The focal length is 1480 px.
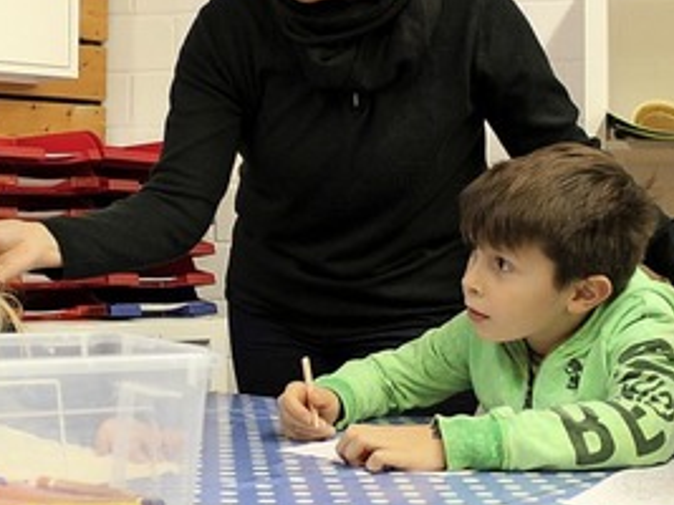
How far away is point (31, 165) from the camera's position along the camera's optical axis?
2.75 metres

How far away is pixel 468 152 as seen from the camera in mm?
1951

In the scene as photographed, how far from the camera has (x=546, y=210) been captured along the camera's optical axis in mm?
1570

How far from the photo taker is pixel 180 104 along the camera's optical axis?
1974 millimetres

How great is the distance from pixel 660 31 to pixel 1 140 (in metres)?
1.28

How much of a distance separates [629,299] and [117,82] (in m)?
1.89

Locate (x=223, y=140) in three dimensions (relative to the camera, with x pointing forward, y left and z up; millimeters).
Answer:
(1973, 152, 151)

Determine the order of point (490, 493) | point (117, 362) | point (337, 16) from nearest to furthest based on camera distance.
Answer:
point (117, 362) → point (490, 493) → point (337, 16)

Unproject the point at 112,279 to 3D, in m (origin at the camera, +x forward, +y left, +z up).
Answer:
(2.79, 0.43, -0.05)

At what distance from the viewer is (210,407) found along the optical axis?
1.73 meters

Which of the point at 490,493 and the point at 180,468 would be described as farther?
the point at 490,493

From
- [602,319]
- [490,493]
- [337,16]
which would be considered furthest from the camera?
[337,16]

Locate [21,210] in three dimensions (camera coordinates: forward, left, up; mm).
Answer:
(2733, 592, 78)

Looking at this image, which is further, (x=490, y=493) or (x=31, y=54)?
(x=31, y=54)

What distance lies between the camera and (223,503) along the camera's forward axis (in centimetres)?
113

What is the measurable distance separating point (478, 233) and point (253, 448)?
0.37 m

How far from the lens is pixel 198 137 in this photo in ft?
6.43

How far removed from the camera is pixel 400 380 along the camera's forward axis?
1681mm

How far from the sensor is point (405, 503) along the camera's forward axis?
115 centimetres

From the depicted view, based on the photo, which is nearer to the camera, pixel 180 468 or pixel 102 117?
pixel 180 468

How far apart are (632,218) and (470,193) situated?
0.17m

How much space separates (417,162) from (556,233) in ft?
1.25

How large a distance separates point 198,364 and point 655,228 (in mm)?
836
